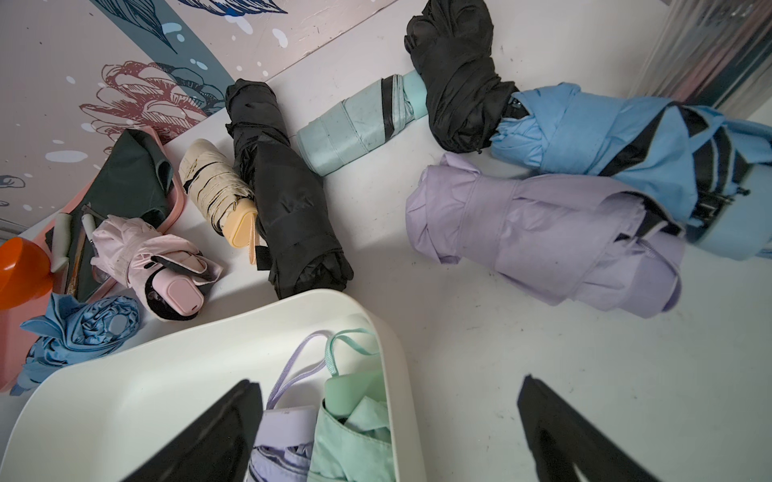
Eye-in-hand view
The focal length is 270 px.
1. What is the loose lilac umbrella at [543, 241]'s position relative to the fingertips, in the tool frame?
Right: 3.9 inches, up: 0.3 inches and forward: 3.7 inches.
